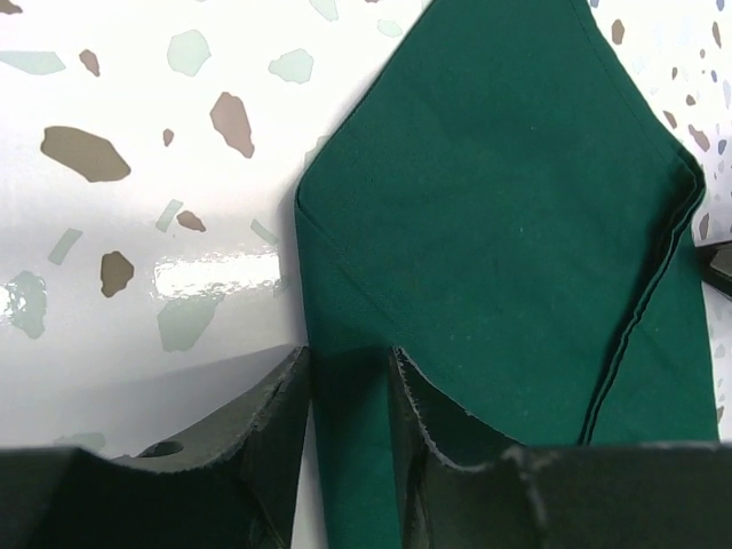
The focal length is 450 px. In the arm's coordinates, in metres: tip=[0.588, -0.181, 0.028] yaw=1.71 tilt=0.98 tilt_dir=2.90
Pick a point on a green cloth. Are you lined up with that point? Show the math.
Green cloth: pixel (494, 212)
Going straight down, the gripper lands at: (348, 351)
Error right in the picture ≈ 0.076 m
Error up in the picture ≈ 0.056 m
Picture right, in the arm's axes = (cos(yaw), sin(yaw)) = (cos(1.71), sin(1.71)) = (-0.139, 0.990)
Picture up, in the arm's axes = (-sin(yaw), cos(yaw)) = (-0.990, -0.139)
Move = error right * picture right + error up * picture up = 0.076 * (-0.139, 0.990) + 0.056 * (-0.990, -0.139) = (-0.066, 0.067) m
Goal = tip + move = (0.588, -0.181) + (-0.066, 0.067) = (0.522, -0.114) m
Length of the move = sqrt((-0.066)^2 + 0.067^2) = 0.094 m
Lined up (within 0.02 m)? 0.094 >= 0.02, so no
